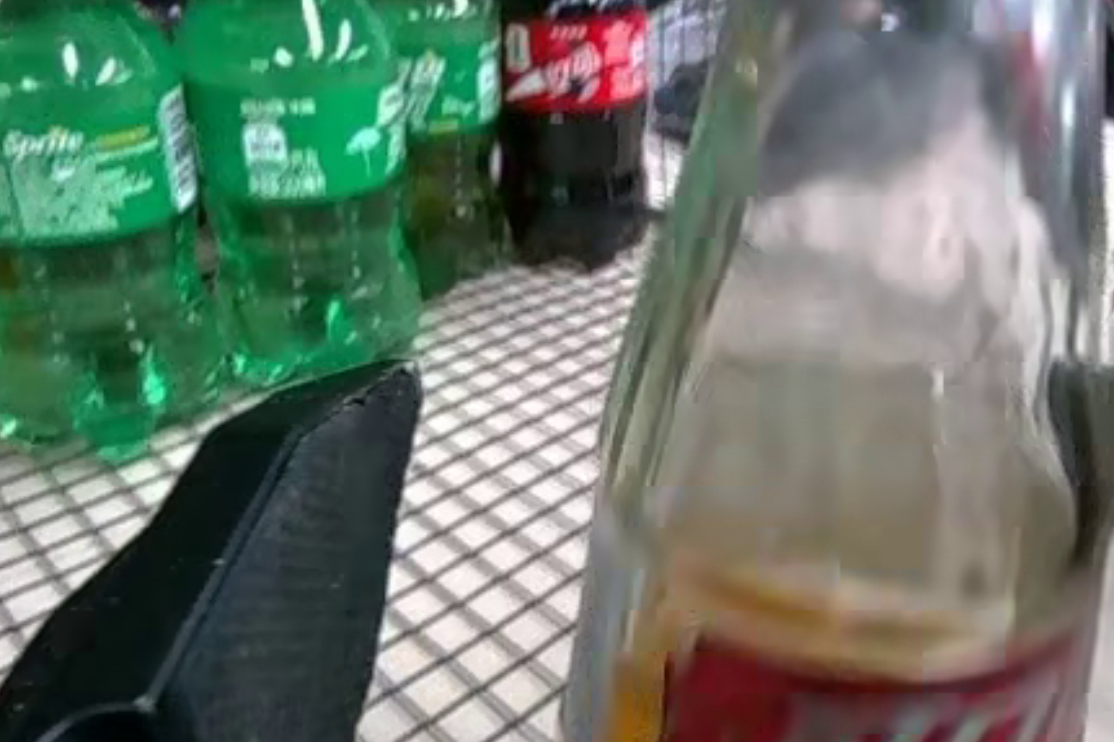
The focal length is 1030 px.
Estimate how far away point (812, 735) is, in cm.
8.5
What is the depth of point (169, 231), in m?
0.276
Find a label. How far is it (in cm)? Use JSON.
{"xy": [109, 171], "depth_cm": 25.7}
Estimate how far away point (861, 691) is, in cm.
8.3
